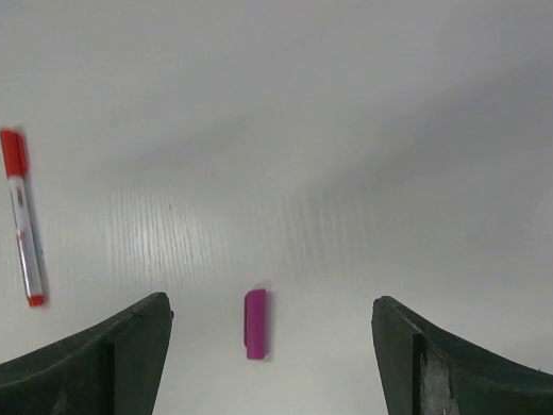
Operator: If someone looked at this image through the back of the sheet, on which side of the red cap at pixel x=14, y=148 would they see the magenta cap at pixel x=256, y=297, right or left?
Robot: left
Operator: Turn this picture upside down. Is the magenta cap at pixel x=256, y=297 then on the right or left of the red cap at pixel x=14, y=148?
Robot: left
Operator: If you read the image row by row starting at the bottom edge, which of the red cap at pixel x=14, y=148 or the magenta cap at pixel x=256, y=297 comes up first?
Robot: the magenta cap
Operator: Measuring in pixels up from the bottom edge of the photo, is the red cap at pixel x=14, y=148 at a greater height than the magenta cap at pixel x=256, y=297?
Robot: yes
